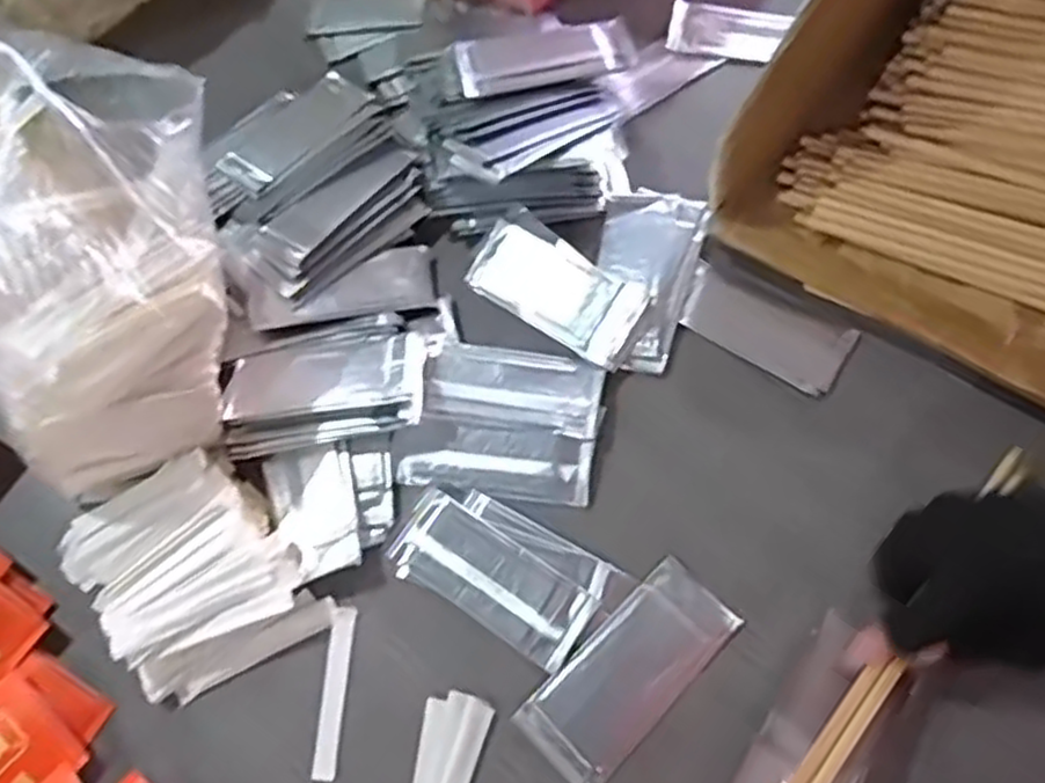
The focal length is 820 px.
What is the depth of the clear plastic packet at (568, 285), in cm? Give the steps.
Edges: (478, 250), (636, 338)
Physical span ≈ 11.8 cm
Span in pixels = √((636 - 478)² + (338 - 250)²) = 181 px
Distance from the camera = focal length · physical span / span in pixels = 820 · 11.8 / 181 = 53.5 cm
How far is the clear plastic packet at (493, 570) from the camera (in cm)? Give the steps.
Edges: (405, 524), (579, 637)
Physical span ≈ 12.0 cm
Span in pixels = √((579 - 405)² + (637 - 524)²) = 207 px
Distance from the camera = focal length · physical span / span in pixels = 820 · 12.0 / 207 = 47.5 cm
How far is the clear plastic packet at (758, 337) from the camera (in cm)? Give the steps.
Edges: (688, 298), (842, 367)
Physical span ≈ 10.8 cm
Span in pixels = √((842 - 688)² + (367 - 298)²) = 169 px
Distance from the camera = focal length · physical span / span in pixels = 820 · 10.8 / 169 = 52.4 cm
